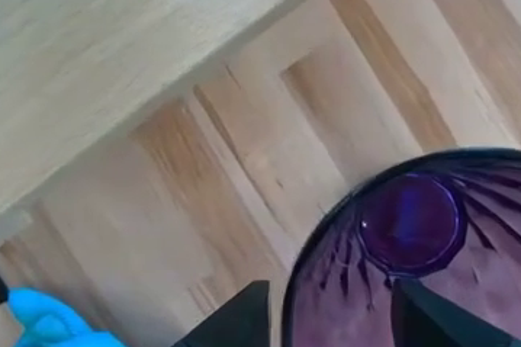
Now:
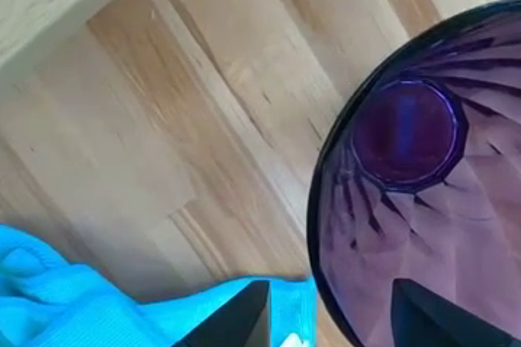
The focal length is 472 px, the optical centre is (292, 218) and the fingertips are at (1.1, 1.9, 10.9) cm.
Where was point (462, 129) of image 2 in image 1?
[463, 224]
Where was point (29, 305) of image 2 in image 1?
out of view
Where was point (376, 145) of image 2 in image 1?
[382, 233]
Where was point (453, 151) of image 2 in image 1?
[455, 241]
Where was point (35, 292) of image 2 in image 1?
out of view
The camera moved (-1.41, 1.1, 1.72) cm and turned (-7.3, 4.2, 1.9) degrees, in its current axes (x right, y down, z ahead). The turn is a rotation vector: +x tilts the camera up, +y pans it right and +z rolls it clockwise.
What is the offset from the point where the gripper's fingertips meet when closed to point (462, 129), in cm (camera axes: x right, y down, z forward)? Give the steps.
Same point in image 1: (463, 224)
Lens distortion: small
With the camera's turn undone = (463, 224) rotated by (7.3, -4.2, -1.9) degrees = (425, 159)
Shift in x = 425 − 462 = -37 px
Pixels from centre = 425 − 292 = 133 px
Depth = (focal length × move right − pixels from centre × move ahead) / shift = (472 × (-1.41) − 133 × 1.72) / (-37) = (-665.52 − 228.76) / (-37) = -894.28 / (-37) = 24.2 cm
Right of the camera = (x − centre x) × depth / focal length = (462 − 292) × 24.2 / 472 = 8.7 cm
Down from the camera = (y − centre y) × depth / focal length = (129 − 218) × 24.2 / 472 = -4.6 cm
From the fingertips = (right, down, depth) − fingertips = (8.7, -4.6, 24.2) − (1.1, 1.9, 10.9) = (7.6, -6.5, 13.3) cm
Between the fingers? no
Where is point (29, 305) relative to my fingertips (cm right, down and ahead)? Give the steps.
Same point in image 1: out of view, so can't triangulate
Estimated depth ≈ 24.0 cm
Right of the camera = (x − centre x) × depth / focal length = (29 − 292) × 24.0 / 472 = -13.4 cm
Down from the camera = (y − centre y) × depth / focal length = (305 − 218) × 24.0 / 472 = 4.4 cm
From the fingertips = (right, down, depth) − fingertips = (-13.4, 4.4, 24.0) − (1.1, 1.9, 10.9) = (-14.5, 2.5, 13.1) cm
Between the fingers? no
